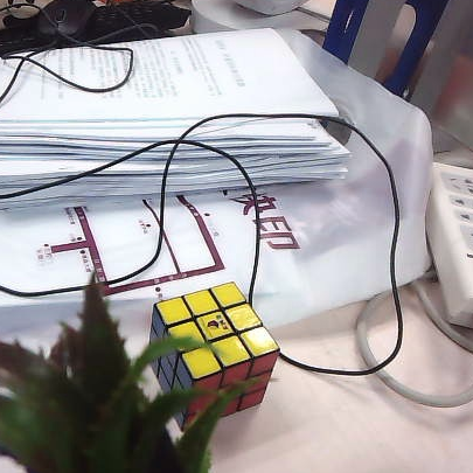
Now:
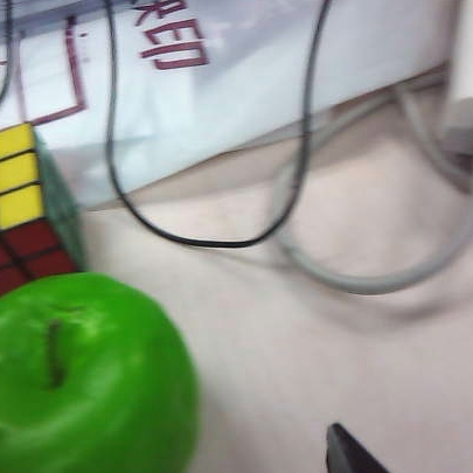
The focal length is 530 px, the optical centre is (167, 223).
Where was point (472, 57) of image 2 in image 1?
[468, 273]
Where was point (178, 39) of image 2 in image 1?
[277, 229]
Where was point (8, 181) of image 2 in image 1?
[242, 322]
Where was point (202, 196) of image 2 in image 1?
[309, 338]
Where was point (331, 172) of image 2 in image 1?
[384, 328]
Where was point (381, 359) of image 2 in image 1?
[454, 446]
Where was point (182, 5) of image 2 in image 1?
[272, 205]
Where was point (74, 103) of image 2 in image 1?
[214, 263]
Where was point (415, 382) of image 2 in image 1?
out of view
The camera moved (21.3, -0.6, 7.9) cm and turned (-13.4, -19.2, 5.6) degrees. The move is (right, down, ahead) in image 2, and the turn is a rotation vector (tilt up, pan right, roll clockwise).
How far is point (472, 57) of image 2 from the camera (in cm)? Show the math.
Same point in image 1: (468, 273)
Lens distortion: small
With the camera's turn undone = (468, 273) rotated by (13.4, 19.2, -5.6) degrees = (778, 93)
Shift in x = 778 - 472 = 306 px
Pixels from centre = 778 - 167 = 611 px
Depth = (focal length × move right - pixels from centre × move ahead) / shift = (530 × 21.3 - 611 × 7.9) / 306 = (11289 - 4826.9) / 306 = 6462.1 / 306 = 21.1 cm
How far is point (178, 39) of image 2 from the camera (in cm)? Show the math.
Same point in image 1: (277, 229)
Lens distortion: small
With the camera's turn undone = (277, 229) rotated by (13.4, 19.2, -5.6) degrees = (485, 71)
Shift in x = 485 - 178 = 307 px
Pixels from centre = 485 - 167 = 318 px
Depth = (focal length × move right - pixels from centre × move ahead) / shift = (530 × 21.3 - 318 × 7.9) / 307 = (11289 - 2512.2) / 307 = 8776.8 / 307 = 28.6 cm
